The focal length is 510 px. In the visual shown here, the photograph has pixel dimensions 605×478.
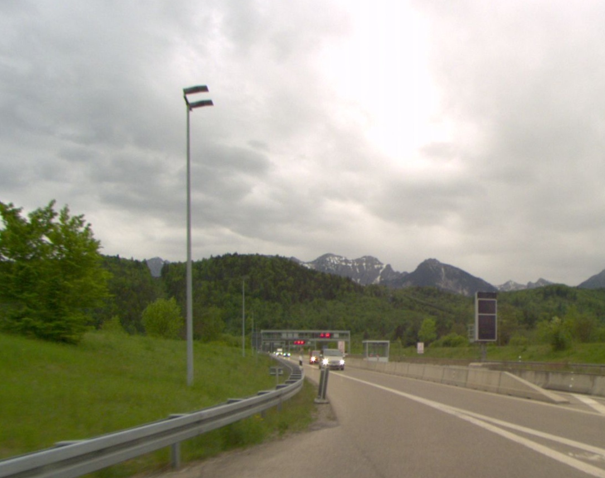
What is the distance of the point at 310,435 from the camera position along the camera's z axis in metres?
9.58

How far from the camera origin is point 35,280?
23.7 m

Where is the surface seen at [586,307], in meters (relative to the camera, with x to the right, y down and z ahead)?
(37.22, 8.06, 60.26)

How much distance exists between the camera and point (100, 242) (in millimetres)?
26314

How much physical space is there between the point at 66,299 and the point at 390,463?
68.1 feet

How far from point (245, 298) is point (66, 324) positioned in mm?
43197

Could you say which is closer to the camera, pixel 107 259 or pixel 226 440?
pixel 226 440

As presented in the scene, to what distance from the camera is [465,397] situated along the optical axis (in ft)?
53.9

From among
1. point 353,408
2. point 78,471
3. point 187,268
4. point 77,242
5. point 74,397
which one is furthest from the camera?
point 77,242

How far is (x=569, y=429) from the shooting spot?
939 centimetres

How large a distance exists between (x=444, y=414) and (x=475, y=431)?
2.88 meters

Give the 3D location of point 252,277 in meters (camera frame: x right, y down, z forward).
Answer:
(-5.61, 5.10, 68.49)

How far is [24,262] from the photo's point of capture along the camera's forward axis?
941 inches

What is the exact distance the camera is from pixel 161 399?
14754 millimetres

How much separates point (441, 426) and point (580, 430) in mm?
2955

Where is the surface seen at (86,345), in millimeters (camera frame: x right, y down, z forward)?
(-9311, 4981, 25218)

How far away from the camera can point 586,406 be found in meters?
13.6

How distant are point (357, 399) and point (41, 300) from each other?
48.5ft

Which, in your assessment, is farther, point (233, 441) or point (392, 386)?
point (392, 386)

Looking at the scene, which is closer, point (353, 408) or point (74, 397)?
point (74, 397)

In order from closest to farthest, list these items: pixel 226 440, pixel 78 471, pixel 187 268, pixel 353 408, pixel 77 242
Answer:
pixel 78 471, pixel 226 440, pixel 353 408, pixel 187 268, pixel 77 242

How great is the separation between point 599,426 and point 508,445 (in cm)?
366

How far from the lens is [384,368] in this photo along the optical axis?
40413 mm
